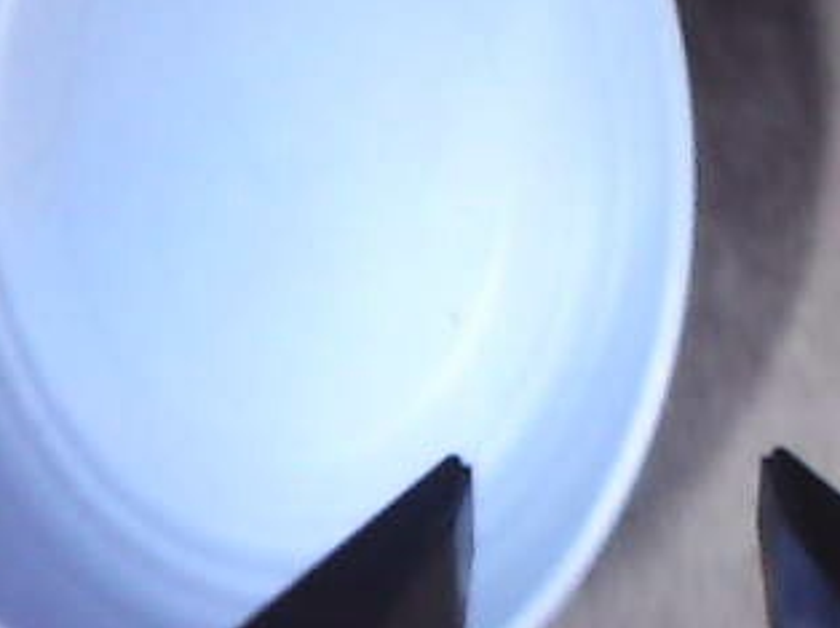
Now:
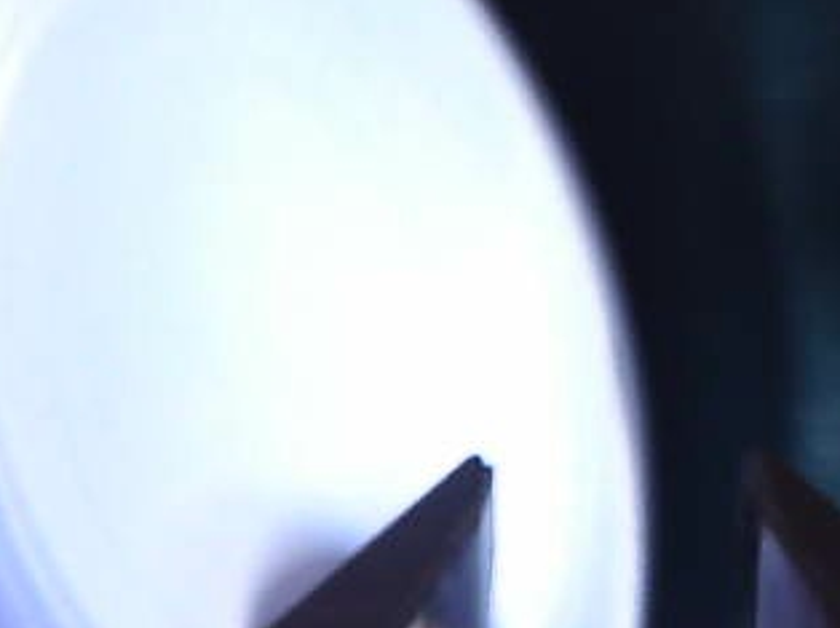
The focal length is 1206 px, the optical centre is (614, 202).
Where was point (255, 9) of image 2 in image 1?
out of view
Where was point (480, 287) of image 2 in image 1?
out of view
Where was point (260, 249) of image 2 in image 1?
out of view
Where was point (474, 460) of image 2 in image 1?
on the gripper
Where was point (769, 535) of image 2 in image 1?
on the gripper
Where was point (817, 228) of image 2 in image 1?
out of view
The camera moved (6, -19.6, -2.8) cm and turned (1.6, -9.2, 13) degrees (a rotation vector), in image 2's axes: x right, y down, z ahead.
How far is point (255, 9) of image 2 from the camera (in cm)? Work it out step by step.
In image 1: out of view, so can't triangulate
Depth ≈ 19.2 cm
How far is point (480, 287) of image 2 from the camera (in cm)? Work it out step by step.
In image 1: out of view, so can't triangulate
Depth ≈ 17.7 cm
